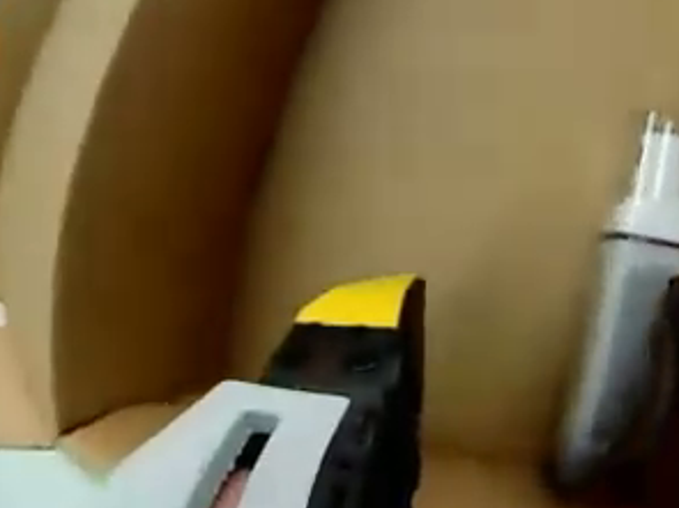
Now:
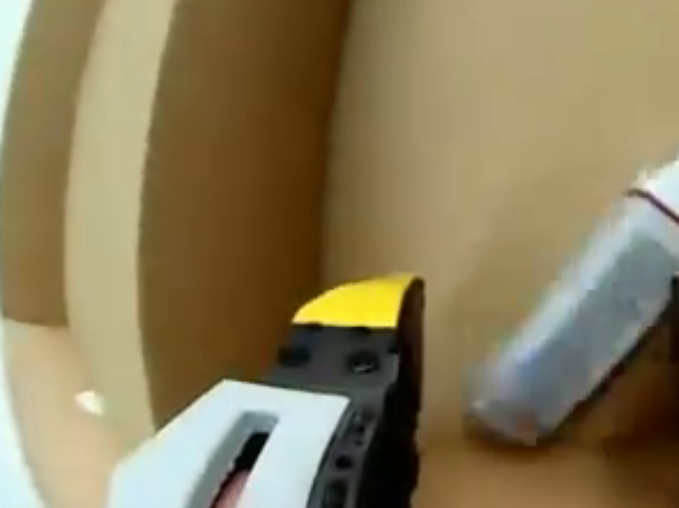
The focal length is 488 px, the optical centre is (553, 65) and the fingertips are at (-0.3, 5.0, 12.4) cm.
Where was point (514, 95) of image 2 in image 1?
[469, 106]
